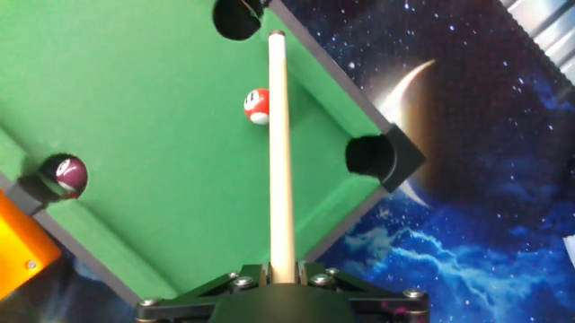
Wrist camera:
Query: Point (353,59) is how far from the camera?
1) 19.2 centimetres 2) 36.0 centimetres 3) 67.2 centimetres
Result: 2)
Query: Checking: how far is point (257,137) from my camera right now?
1) 30.5 centimetres 2) 130.1 centimetres 3) 63.0 centimetres
Result: 1)
Query: Are the camera and point (362,89) separated by more than 80 centimetres?
1) No 2) Yes
Result: 1)
Query: Report the point-to-point distance between point (469,133) and point (508,169).
1) 5.3 centimetres 2) 11.4 centimetres
Result: 1)
Query: Depth of point (508,169) from the viewer?
1) 38.4 centimetres 2) 55.0 centimetres
Result: 1)
